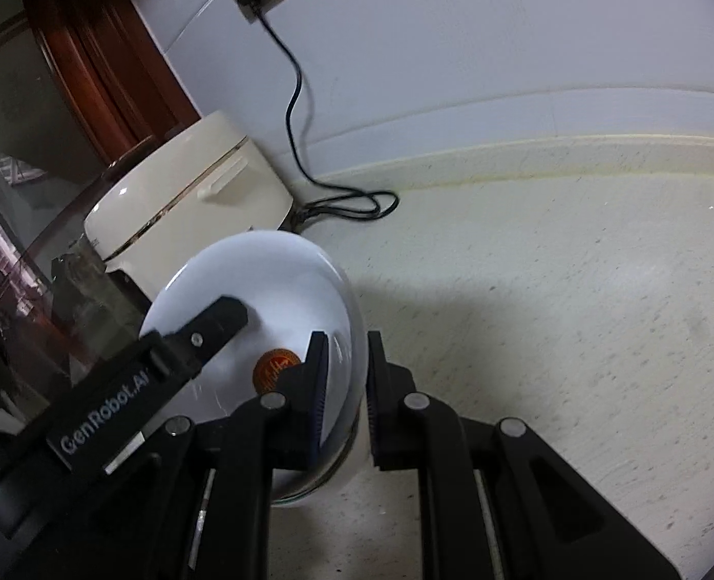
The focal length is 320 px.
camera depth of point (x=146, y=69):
35 cm.
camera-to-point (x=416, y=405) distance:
8 cm.
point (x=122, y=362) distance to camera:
9 cm.
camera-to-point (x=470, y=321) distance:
21 cm.
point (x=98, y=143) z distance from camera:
38 cm.
